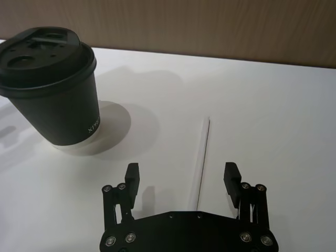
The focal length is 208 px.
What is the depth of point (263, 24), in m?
0.336
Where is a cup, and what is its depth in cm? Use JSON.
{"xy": [53, 89], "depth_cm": 16.4}
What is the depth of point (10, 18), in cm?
40.4
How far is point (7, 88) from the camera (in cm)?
15.8
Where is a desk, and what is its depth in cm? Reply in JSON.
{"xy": [278, 100], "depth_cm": 30.9}
